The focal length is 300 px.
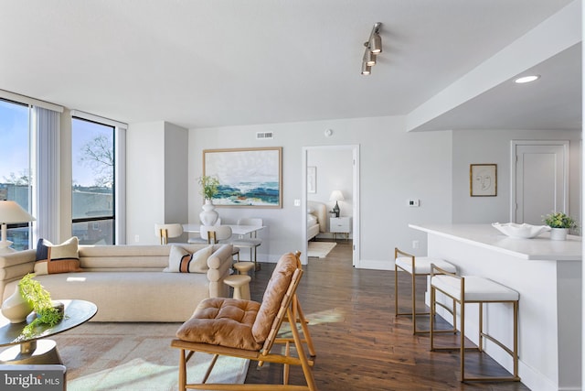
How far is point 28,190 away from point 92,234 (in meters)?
1.31

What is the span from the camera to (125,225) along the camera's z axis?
5621 mm

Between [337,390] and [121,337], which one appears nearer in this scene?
[337,390]

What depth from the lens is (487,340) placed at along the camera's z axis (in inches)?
96.3

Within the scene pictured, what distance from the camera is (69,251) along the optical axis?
10.6 ft

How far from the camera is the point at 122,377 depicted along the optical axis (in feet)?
6.77

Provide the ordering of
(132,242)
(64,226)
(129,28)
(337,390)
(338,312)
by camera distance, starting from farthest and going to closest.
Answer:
(132,242) > (64,226) > (338,312) > (129,28) > (337,390)

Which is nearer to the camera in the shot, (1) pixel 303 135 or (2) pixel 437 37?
(2) pixel 437 37

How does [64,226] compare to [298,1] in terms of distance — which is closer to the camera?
[298,1]

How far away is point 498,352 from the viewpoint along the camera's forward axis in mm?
2291

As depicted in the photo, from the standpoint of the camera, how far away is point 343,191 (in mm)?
8805

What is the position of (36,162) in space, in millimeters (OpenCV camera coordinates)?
(-3477, -446, 4066)

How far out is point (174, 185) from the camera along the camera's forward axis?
564cm

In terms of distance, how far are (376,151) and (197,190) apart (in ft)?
11.5

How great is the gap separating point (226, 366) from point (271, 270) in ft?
9.18

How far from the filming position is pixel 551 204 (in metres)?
4.79

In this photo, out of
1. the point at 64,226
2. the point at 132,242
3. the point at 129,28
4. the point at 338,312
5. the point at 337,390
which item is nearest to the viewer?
the point at 337,390

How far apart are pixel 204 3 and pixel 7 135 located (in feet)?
11.6

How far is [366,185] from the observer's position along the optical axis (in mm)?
5211

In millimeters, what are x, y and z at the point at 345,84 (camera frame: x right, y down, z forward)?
(640, -1325, 3592)

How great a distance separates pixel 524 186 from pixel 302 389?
493 centimetres

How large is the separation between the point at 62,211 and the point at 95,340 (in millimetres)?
2707

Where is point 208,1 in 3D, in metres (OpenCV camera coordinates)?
(-0.56, -1.31, 2.02)
